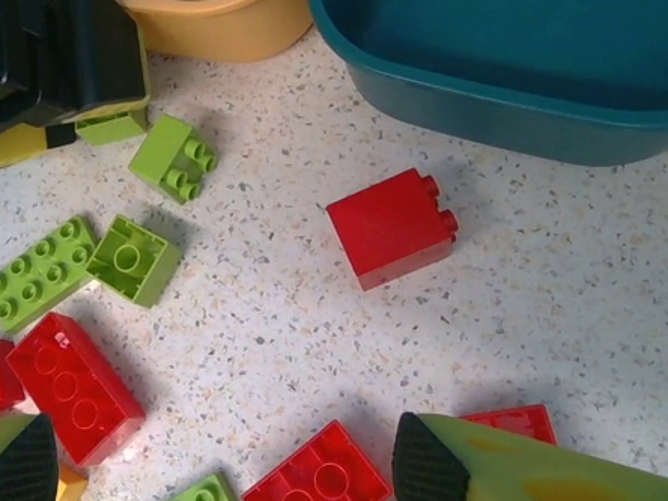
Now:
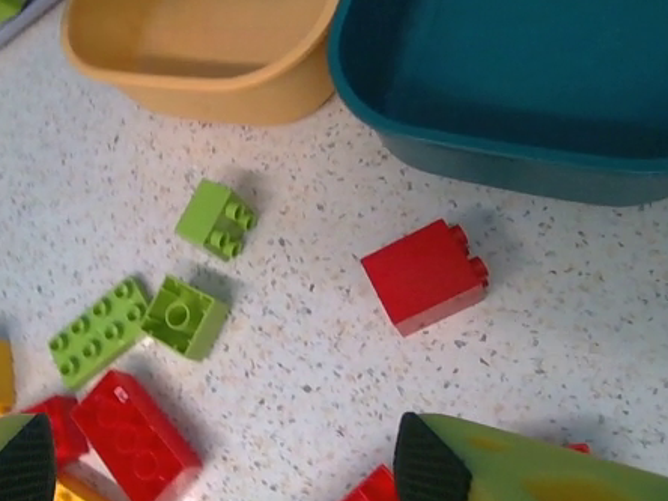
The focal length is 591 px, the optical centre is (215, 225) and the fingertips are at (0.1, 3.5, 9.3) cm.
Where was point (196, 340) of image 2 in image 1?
[145, 286]
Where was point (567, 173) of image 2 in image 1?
[553, 123]
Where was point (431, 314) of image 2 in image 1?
[395, 268]
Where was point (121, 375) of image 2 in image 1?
[63, 319]
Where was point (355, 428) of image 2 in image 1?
[308, 382]
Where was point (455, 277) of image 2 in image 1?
[422, 230]
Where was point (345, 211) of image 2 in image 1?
[311, 157]
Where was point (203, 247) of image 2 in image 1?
[159, 187]
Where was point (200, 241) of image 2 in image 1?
[156, 180]
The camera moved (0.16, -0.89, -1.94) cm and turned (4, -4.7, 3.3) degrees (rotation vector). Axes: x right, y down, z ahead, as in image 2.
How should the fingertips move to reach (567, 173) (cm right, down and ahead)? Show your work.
Same point in image 1: (553, 123)
Lens distortion: small
Corrected for the turn = (553, 123) rotated by (-4, 4.7, -3.3) degrees = (611, 139)
Parallax in x = 611 - 567 = 44 px
Pixels from centre = 611 - 215 = 396 px
Depth = (focal length * move right - pixels from centre * move ahead) / parallax = (591 * 0.16 - 396 * (-1.94)) / 44 = (94.56 - (-768.24)) / 44 = 862.8 / 44 = 19.6 cm
Right of the camera = (x - centre x) * depth / focal length = (567 - 215) * 19.6 / 591 = 11.7 cm
Down from the camera = (y - centre y) * depth / focal length = (173 - 225) * 19.6 / 591 = -1.7 cm
From the fingertips = (right, down, depth) - fingertips = (11.7, -1.7, 19.6) - (0.1, 3.5, 9.3) = (11.6, -5.2, 10.3) cm
Between the fingers? no
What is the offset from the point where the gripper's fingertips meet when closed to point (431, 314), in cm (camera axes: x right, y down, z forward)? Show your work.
Same point in image 1: (395, 268)
Lens distortion: small
Corrected for the turn = (395, 268) rotated by (-4, 4.7, -3.3) degrees = (454, 299)
Parallax in x = 454 - 431 = 23 px
Pixels from centre = 454 - 215 = 239 px
Depth = (focal length * move right - pixels from centre * move ahead) / parallax = (591 * 0.16 - 239 * (-1.94)) / 23 = (94.56 - (-463.66)) / 23 = 558.22 / 23 = 24.3 cm
Right of the camera = (x - centre x) * depth / focal length = (431 - 215) * 24.3 / 591 = 8.9 cm
Down from the camera = (y - centre y) * depth / focal length = (314 - 225) * 24.3 / 591 = 3.7 cm
From the fingertips = (right, down, depth) - fingertips = (8.9, 3.7, 24.3) - (0.1, 3.5, 9.3) = (8.8, 0.2, 15.0) cm
Between the fingers? no
